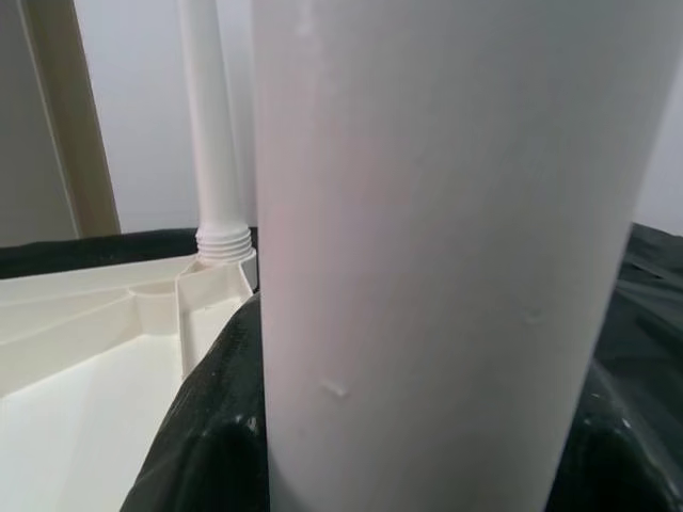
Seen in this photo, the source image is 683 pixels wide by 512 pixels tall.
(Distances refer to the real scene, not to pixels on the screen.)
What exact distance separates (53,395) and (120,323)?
6.5 centimetres

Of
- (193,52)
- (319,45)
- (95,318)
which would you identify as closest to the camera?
(319,45)

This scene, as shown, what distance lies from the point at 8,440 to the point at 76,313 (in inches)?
3.99

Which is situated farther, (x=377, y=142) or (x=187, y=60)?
(x=187, y=60)

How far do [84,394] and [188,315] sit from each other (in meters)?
0.100

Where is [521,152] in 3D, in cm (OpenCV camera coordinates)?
(2.0, -1.1, 4.7)

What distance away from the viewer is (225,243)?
1.449 feet

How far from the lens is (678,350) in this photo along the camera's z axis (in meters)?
0.276

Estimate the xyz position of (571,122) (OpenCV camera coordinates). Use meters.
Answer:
(0.025, -0.014, 0.046)

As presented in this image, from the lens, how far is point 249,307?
0.241ft

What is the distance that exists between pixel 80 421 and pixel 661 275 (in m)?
0.468

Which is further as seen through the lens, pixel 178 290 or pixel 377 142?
pixel 178 290

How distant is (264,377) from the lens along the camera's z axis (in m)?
0.059

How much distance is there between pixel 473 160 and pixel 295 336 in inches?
1.16

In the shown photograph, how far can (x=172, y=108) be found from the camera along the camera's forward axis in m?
0.450

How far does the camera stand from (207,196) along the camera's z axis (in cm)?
45.6

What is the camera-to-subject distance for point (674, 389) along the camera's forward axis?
24.3 cm

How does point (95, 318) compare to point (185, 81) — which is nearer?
point (95, 318)

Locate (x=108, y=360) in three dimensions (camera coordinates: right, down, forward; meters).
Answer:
(-0.151, 0.071, 0.278)

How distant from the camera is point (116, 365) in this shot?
27.3cm

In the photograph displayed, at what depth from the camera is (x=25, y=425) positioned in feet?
0.721

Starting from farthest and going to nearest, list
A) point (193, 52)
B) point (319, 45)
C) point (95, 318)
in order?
point (193, 52) → point (95, 318) → point (319, 45)

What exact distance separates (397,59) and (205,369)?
0.050m
